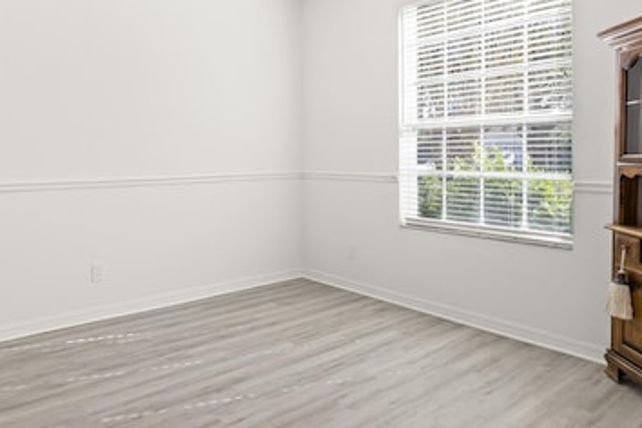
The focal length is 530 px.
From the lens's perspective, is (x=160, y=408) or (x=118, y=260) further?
(x=118, y=260)

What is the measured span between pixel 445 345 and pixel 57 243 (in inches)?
110

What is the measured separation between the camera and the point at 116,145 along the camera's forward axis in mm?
4058

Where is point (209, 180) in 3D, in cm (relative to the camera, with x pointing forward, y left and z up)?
(465, 99, 31)

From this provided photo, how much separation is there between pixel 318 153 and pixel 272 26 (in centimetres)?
132

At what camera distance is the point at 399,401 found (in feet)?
9.10

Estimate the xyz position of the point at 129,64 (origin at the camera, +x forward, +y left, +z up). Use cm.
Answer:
(405, 151, 119)

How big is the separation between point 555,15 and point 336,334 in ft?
8.36

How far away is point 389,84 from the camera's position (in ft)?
14.5

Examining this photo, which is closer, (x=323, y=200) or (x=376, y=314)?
(x=376, y=314)

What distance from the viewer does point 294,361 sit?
3.27 meters

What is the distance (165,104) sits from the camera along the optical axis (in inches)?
170

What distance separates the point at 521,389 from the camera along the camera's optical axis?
2901 mm

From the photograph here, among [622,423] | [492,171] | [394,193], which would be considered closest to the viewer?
[622,423]

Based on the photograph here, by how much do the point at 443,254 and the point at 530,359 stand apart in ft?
3.41

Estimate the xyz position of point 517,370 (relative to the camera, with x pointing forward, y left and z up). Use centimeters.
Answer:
(313, -112, -88)

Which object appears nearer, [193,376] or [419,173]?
[193,376]

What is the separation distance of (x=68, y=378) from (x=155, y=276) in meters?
1.37

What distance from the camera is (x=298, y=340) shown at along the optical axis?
3.63 m

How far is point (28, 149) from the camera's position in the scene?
12.0ft

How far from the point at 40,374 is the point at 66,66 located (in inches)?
82.5

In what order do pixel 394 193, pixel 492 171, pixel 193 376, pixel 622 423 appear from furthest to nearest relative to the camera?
pixel 394 193
pixel 492 171
pixel 193 376
pixel 622 423

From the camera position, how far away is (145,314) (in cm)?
419
